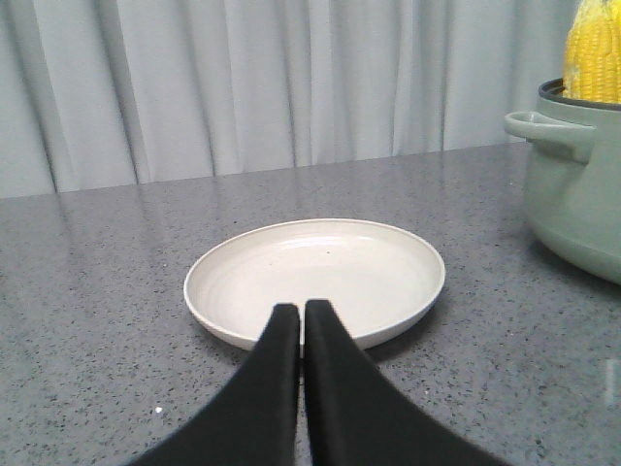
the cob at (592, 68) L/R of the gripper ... right
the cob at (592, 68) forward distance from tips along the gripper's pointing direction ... 29.4 centimetres
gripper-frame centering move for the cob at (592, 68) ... right 23.7 centimetres, then up 3.9 centimetres
